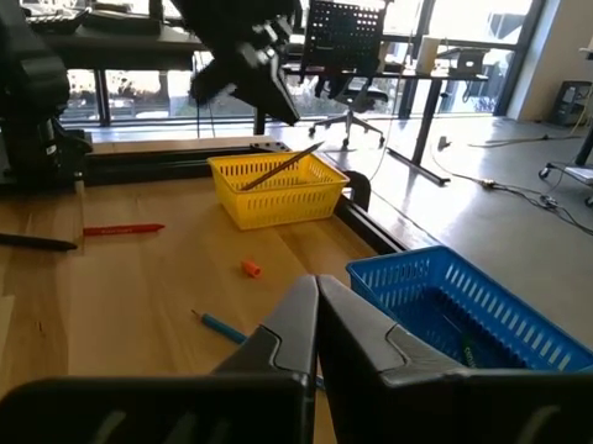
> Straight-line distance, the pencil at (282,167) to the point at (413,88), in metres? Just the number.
3.718
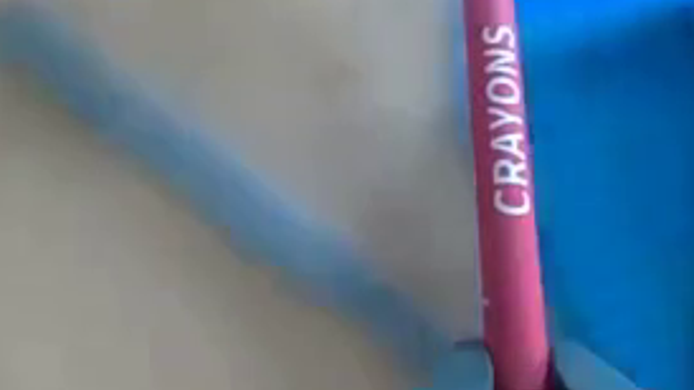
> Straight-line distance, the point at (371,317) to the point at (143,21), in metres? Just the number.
0.104
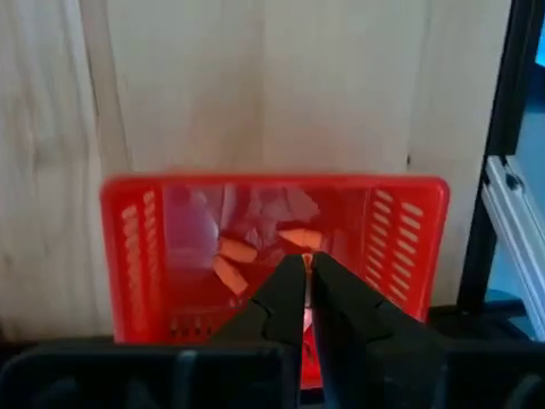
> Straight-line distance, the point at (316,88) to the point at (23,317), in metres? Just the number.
0.233
